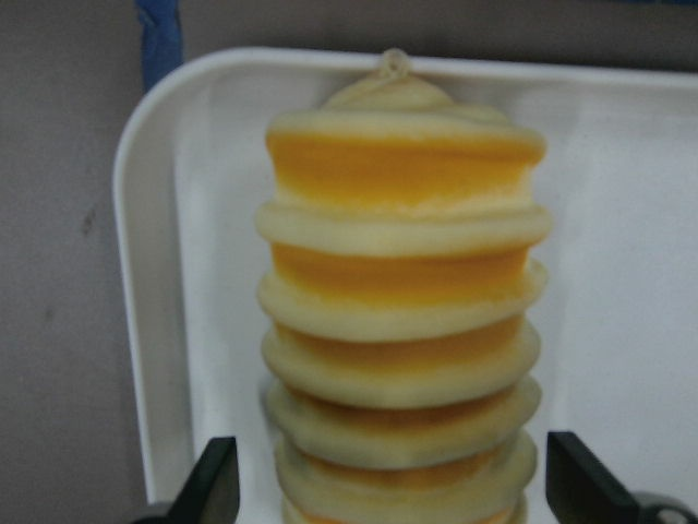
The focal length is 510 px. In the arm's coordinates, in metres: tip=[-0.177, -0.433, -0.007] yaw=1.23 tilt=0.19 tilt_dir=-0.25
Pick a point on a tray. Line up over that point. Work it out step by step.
Tray: at (616, 177)
Spot straight below the gripper: (388, 443)
Gap right in the picture: about 0.059 m
Gap up in the picture: about 0.083 m
Picture right, in the arm's axes = (cos(yaw), sin(yaw)) = (cos(1.23), sin(1.23)) = (0.334, 0.942)
Picture up, in the arm's axes = (-sin(yaw), cos(yaw)) = (-0.942, 0.334)
Move = gap right * picture right + gap up * picture up = 0.059 * (0.334, 0.942) + 0.083 * (-0.942, 0.334) = (-0.058, 0.083) m
Target = tip + move = (-0.177, -0.433) + (-0.058, 0.083) = (-0.235, -0.350) m
Length of the move = sqrt((-0.058)^2 + 0.083^2) = 0.101 m
Lined up before moving (within 0.02 m)? 0.101 >= 0.02, so no
